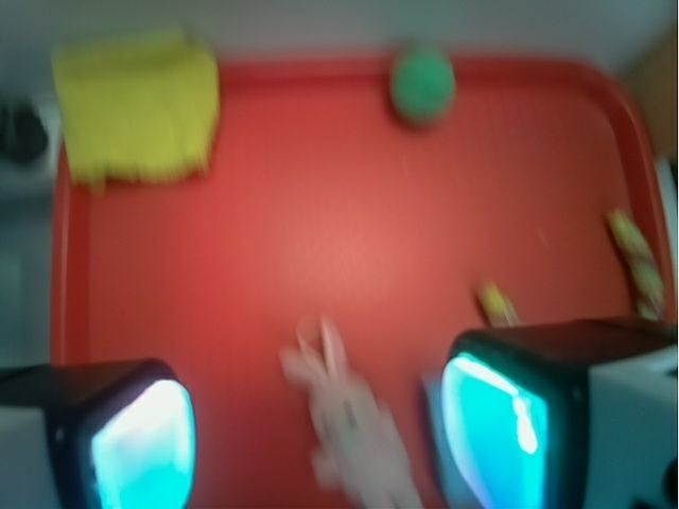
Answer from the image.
1. distance from camera to the yellow cloth seen at column 135, row 105? I need it in cm. Just the number.
22.1
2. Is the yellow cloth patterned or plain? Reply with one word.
Plain
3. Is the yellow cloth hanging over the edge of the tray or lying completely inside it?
Hanging over the edge
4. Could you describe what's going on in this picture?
A robot gripper's two glowing blue-green fingertips reach over a red tray. In and around the tray are a yellow cloth, a round green object, a pale plush toy with long ears and a few small yellowish items. The picture is rather blurry.
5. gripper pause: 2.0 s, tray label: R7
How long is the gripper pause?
2.0 s
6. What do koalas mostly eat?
Koalas mostly eat eucalyptus leaves.
